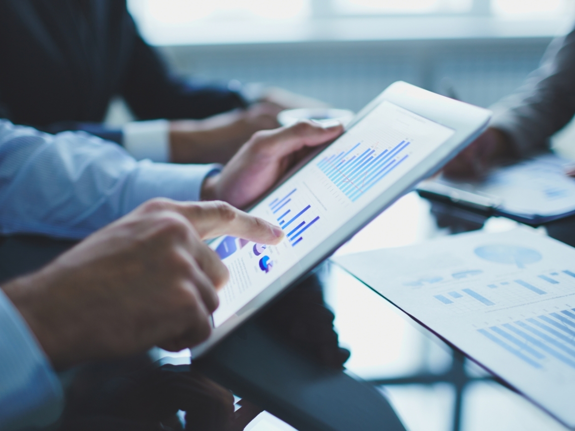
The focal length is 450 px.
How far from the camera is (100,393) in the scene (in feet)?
0.94

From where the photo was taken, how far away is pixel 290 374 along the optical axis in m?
0.31

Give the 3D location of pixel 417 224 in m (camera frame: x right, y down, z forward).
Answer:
(0.17, 0.01, 0.59)

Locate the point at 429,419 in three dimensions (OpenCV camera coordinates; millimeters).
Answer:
(82, 119, 265)

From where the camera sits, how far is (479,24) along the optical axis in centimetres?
241

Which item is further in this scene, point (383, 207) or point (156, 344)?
point (383, 207)

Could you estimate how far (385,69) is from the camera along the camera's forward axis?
7.72ft

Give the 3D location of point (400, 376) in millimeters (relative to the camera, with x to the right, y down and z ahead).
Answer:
(77, 109, 309)

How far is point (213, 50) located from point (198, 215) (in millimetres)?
2128

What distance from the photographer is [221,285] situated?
326 mm

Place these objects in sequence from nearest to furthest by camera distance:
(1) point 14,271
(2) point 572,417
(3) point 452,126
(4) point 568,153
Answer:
(2) point 572,417 < (3) point 452,126 < (1) point 14,271 < (4) point 568,153

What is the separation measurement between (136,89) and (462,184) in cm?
99

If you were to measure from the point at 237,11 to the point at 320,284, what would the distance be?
2.37 meters

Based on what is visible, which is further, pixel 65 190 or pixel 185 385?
pixel 65 190

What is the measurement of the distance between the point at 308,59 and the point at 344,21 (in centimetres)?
35

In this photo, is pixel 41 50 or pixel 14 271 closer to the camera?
pixel 14 271

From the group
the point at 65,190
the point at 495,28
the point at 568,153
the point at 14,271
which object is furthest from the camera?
the point at 495,28

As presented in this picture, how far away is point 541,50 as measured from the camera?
232cm

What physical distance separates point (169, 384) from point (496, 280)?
29 cm

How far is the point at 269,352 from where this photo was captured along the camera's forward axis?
334mm

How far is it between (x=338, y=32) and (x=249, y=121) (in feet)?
5.52

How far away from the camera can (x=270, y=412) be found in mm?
275

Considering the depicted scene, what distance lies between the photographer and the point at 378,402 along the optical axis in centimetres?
28
